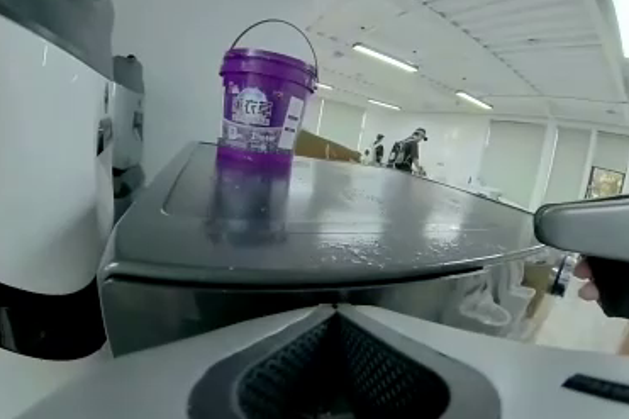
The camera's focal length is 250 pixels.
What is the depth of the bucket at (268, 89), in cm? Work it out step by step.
Physical size ≈ 13.8 cm
Opposite edges: (223, 83), (307, 100)
Size in pixels = sqrt((307 - 223)^2 + (100 - 83)^2) = 86 px
Distance = focal length * physical size / size in pixels = 250 * 13.8 / 86 = 40.1 cm
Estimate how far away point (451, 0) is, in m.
2.23
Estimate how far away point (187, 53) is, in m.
1.17
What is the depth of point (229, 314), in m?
0.11
